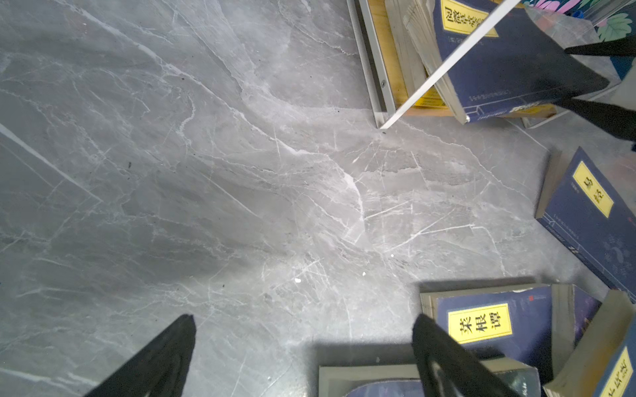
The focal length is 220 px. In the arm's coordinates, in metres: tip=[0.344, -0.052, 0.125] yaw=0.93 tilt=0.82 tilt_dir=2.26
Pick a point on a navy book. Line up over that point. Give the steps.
Navy book: pixel (515, 72)
Going straight down, the gripper lands at: (271, 304)
Error right in the image: about 0.239 m
Error up in the image: about 0.212 m
Image right, in the arm's axes = (cos(yaw), sin(yaw)) = (cos(0.93), sin(0.93)) = (0.598, 0.802)
Image up, in the arm's axes = (-sin(yaw), cos(yaw)) = (-0.802, 0.598)
Move = error right * image right + error up * image up = 0.239 * (0.598, 0.802) + 0.212 * (-0.802, 0.598) = (-0.027, 0.318) m
Target = tip + move = (0.344, -0.052) + (-0.027, 0.318) = (0.317, 0.266) m
Length of the move = sqrt((-0.027)^2 + 0.318^2) = 0.319 m
Already lined up (within 0.02 m)? 0.319 >= 0.02, so no
